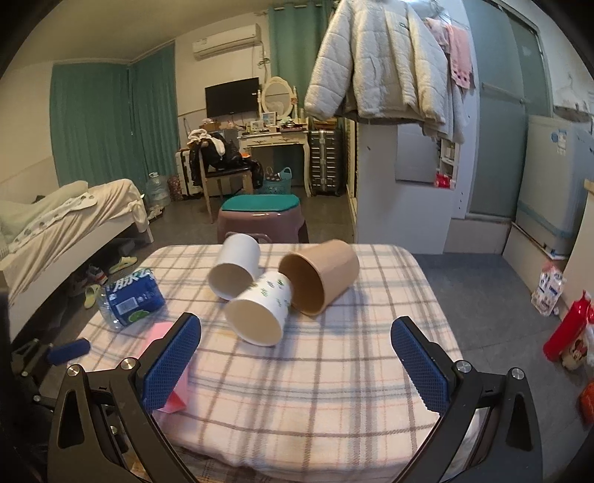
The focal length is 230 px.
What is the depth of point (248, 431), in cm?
16.4
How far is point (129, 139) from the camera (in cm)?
262.0
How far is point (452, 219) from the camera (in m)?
1.20
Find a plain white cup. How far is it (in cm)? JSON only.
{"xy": [235, 271], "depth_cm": 31.2}
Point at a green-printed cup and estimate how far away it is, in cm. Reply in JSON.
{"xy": [260, 312], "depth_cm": 23.8}
